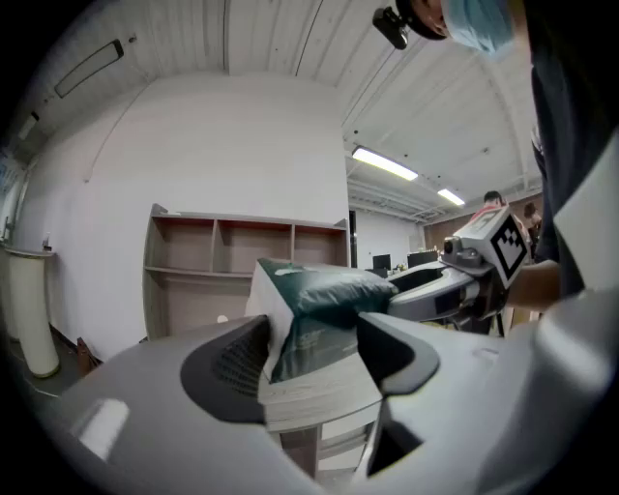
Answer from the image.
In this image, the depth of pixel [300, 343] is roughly 3.7 in.
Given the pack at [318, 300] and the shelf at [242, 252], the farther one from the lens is the shelf.
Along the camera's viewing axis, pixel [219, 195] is 24.8 in out.
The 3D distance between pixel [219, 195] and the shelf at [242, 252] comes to 12.3 in.
